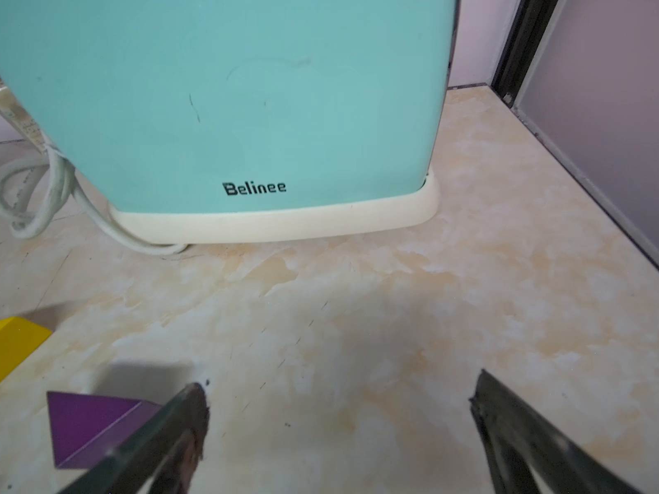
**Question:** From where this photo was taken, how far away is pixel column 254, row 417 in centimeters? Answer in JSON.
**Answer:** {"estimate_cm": 17.0}

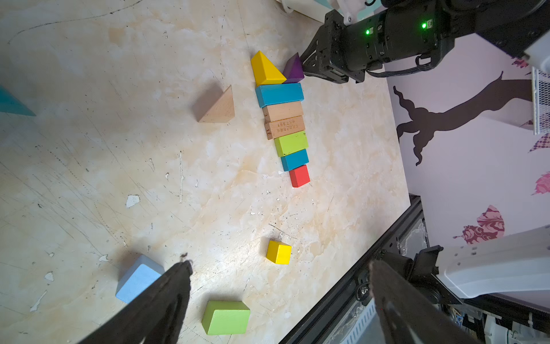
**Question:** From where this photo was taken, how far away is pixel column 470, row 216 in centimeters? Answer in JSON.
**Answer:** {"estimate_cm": 57.0}

